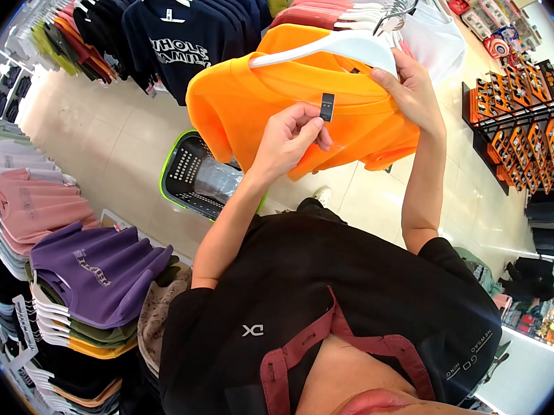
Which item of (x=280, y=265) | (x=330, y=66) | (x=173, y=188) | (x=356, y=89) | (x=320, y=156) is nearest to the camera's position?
(x=356, y=89)

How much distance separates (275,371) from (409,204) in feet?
1.156

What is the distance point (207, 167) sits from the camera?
1.404 meters

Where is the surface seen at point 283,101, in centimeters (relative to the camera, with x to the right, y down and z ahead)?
(0.9, -15.0, 27.7)

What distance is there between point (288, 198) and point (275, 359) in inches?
55.98

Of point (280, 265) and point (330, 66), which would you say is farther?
point (330, 66)

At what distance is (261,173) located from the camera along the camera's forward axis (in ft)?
0.908

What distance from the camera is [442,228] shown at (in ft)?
6.896

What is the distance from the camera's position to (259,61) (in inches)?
8.25

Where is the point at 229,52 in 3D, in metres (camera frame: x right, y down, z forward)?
(-0.142, -0.444, 0.482)

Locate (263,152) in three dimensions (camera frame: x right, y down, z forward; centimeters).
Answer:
(-1.8, -7.1, 26.9)

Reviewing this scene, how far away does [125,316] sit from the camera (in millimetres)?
442

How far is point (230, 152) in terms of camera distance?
21.06 inches

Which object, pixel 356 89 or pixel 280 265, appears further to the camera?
pixel 280 265

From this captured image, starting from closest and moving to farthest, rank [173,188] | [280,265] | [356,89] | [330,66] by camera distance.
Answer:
[356,89] < [280,265] < [330,66] < [173,188]

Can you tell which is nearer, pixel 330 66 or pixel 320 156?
pixel 330 66

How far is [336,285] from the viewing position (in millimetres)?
254

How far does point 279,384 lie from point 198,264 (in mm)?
272

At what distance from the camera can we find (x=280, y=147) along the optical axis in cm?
25.3

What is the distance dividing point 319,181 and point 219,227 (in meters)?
1.328

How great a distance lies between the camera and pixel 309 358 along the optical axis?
0.161 m

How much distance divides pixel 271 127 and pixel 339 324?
0.242 m

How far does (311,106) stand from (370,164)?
0.337 metres
